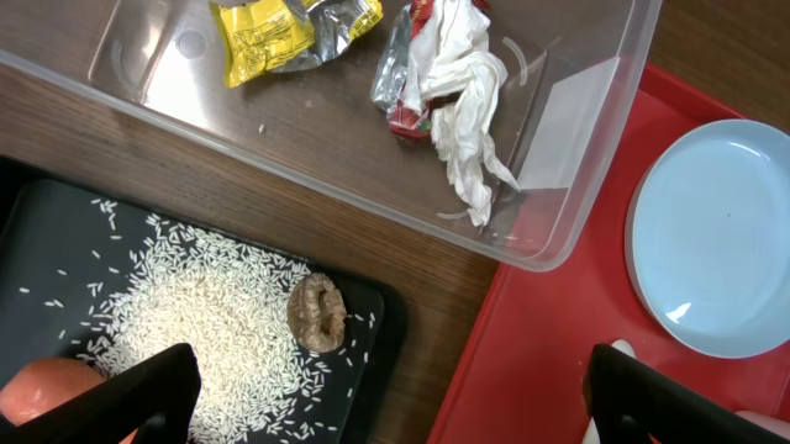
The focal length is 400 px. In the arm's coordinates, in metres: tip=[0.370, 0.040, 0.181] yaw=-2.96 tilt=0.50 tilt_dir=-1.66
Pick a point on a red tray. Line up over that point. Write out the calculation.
Red tray: at (561, 310)
Where the gripper would land: (355, 276)
Error right in the picture ≈ 0.159 m
Error up in the picture ≈ -0.027 m
Picture right, in the arm's axes = (cos(yaw), sin(yaw)) = (cos(-2.96), sin(-2.96)) = (-0.984, -0.181)
Picture up, in the arm's axes = (-sin(yaw), cos(yaw)) = (0.181, -0.984)
Move = error right * picture right + error up * picture up = 0.159 * (-0.984, -0.181) + (-0.027) * (0.181, -0.984) = (-0.161, -0.002) m
Goal = tip + move = (0.370, 0.040) + (-0.161, -0.002) = (0.209, 0.038) m
Distance to move = sqrt((-0.161)^2 + (-0.002)^2) = 0.161 m
Lined up to begin with (within 0.02 m)? 0.161 >= 0.02, so no
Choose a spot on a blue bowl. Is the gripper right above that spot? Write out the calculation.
Blue bowl: at (709, 215)
Where the gripper would land: (355, 276)
Error right in the picture ≈ 0.290 m
Error up in the picture ≈ 0.049 m
Picture right, in the arm's axes = (cos(yaw), sin(yaw)) = (cos(-2.96), sin(-2.96)) = (-0.984, -0.181)
Picture up, in the arm's axes = (-sin(yaw), cos(yaw)) = (0.181, -0.984)
Move = error right * picture right + error up * picture up = 0.290 * (-0.984, -0.181) + 0.049 * (0.181, -0.984) = (-0.276, -0.101) m
Goal = tip + move = (0.370, 0.040) + (-0.276, -0.101) = (0.094, -0.061) m
Distance to move = sqrt((-0.276)^2 + (-0.101)^2) = 0.294 m
Lined up (within 0.02 m)? 0.294 >= 0.02, so no
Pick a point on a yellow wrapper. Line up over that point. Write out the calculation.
Yellow wrapper: at (264, 32)
Where the gripper would land: (355, 276)
Error right in the picture ≈ -0.061 m
Error up in the picture ≈ 0.157 m
Picture right, in the arm's axes = (cos(yaw), sin(yaw)) = (cos(-2.96), sin(-2.96)) = (-0.984, -0.181)
Picture up, in the arm's axes = (-sin(yaw), cos(yaw)) = (0.181, -0.984)
Move = error right * picture right + error up * picture up = -0.061 * (-0.984, -0.181) + 0.157 * (0.181, -0.984) = (0.088, -0.143) m
Goal = tip + move = (0.370, 0.040) + (0.088, -0.143) = (0.458, -0.103) m
Distance to move = sqrt(0.088^2 + (-0.143)^2) = 0.168 m
Lined up to begin with (within 0.02 m)? 0.168 >= 0.02, so no
